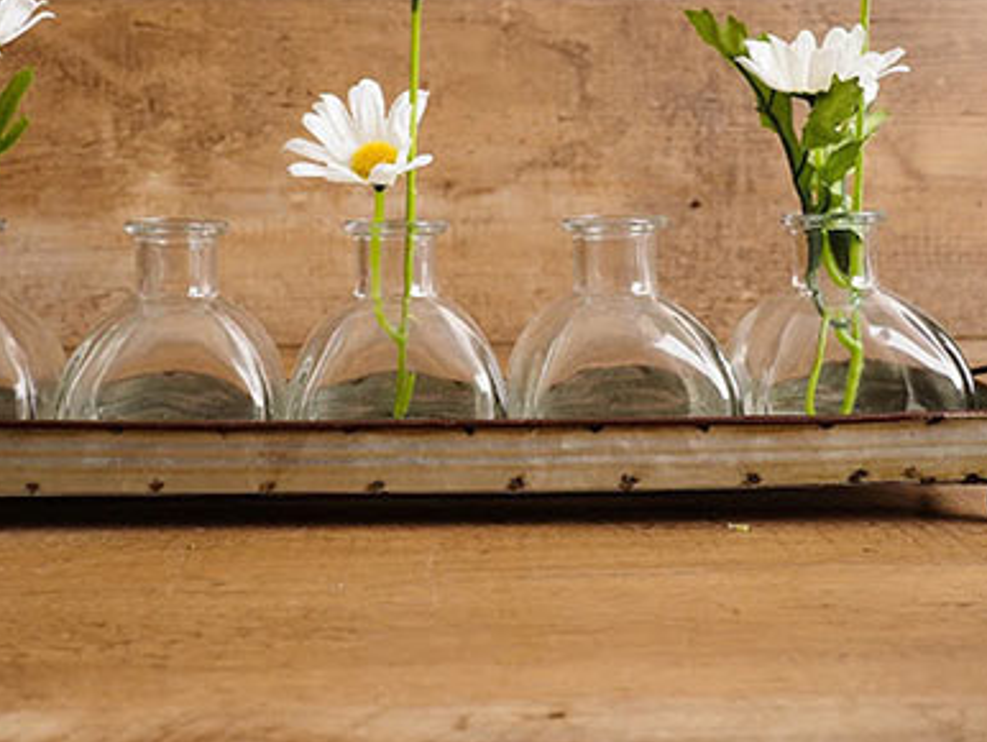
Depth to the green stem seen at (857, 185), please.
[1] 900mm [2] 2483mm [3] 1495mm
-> [1]
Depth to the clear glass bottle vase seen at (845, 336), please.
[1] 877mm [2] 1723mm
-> [1]
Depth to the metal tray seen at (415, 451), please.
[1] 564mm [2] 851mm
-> [2]
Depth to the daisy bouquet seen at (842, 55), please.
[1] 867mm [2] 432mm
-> [1]
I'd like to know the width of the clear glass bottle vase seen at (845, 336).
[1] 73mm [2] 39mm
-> [1]
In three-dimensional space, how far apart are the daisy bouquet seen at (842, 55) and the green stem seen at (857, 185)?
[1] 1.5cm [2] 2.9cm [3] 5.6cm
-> [3]
